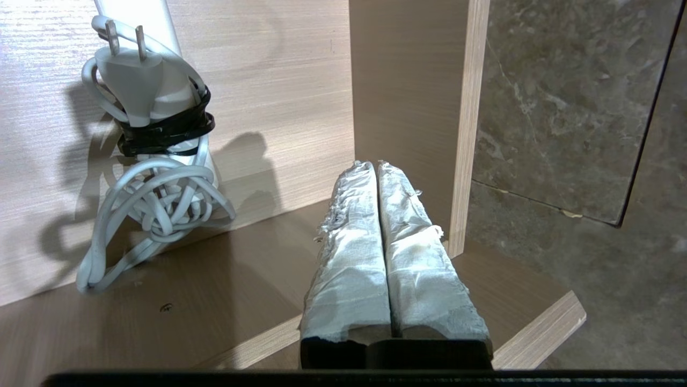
**Question:** closest to cam between pixel x=124, y=76 and the drawer floor at x=276, y=262?
**Answer:** pixel x=124, y=76

